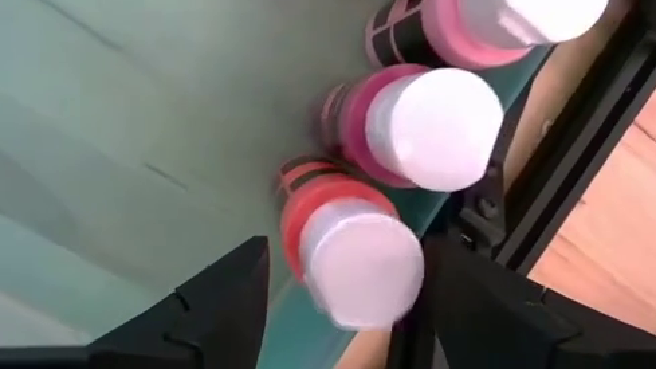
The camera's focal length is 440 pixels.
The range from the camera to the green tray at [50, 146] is 7 in.
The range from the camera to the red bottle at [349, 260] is 4 in.
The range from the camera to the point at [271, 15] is 7 in.
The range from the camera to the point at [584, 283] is 9 in.
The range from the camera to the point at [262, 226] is 8 in.
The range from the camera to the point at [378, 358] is 9 in.
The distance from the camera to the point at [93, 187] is 7 in.
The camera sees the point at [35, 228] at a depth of 7 in.
